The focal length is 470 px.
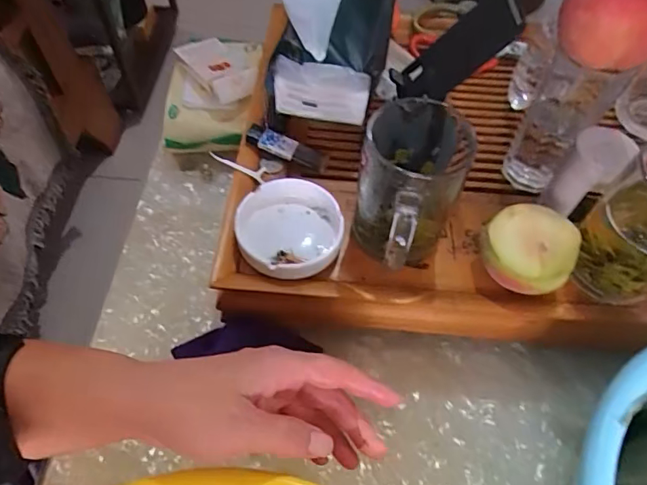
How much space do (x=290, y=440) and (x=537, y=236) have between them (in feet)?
0.777

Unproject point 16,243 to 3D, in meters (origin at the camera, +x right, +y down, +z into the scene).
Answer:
(-0.483, 0.001, 0.745)

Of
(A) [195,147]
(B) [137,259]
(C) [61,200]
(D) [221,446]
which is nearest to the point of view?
(D) [221,446]

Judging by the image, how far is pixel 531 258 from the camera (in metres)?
0.357

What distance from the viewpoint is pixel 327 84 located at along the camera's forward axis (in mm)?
405

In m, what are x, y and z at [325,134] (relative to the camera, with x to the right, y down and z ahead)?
(0.002, -0.107, 0.468)

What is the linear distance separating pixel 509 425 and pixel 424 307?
0.130 meters

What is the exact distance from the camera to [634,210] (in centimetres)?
37.4

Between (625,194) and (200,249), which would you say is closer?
(625,194)

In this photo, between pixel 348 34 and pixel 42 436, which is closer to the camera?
pixel 42 436

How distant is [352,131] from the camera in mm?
461

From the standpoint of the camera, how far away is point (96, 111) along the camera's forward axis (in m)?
1.007

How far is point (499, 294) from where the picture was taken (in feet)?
1.251

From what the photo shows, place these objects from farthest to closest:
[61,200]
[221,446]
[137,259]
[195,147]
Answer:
[61,200] > [195,147] > [137,259] > [221,446]

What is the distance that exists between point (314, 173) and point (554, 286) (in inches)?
9.01

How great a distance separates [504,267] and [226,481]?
24.2 centimetres

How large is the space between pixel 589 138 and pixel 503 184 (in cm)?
9.3

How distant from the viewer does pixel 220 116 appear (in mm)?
519

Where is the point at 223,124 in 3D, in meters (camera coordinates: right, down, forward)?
(-0.109, -0.128, 0.514)

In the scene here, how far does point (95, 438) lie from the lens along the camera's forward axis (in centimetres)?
26.8

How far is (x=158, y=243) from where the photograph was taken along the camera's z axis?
0.483 m

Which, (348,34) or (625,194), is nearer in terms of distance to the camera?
(625,194)

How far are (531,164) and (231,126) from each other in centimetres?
31.2
